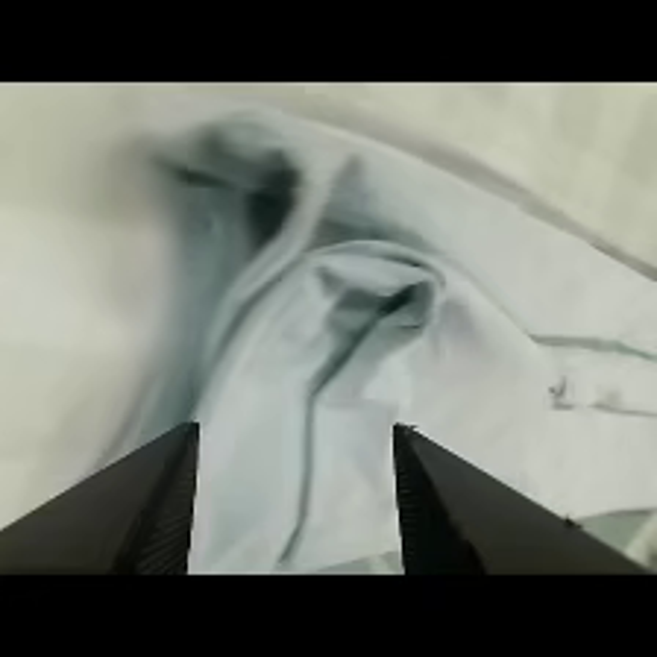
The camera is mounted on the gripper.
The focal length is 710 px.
For the spot at (262, 133) and the spot at (596, 171), whose distance to the camera is larger?

The spot at (596, 171)

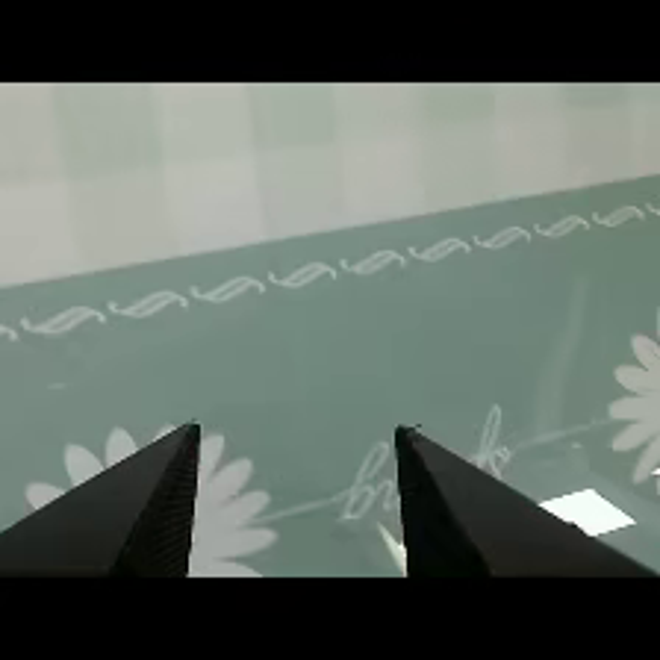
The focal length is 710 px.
For the spot at (39, 381) and the spot at (634, 302), whose distance to the camera is larger?

The spot at (634, 302)

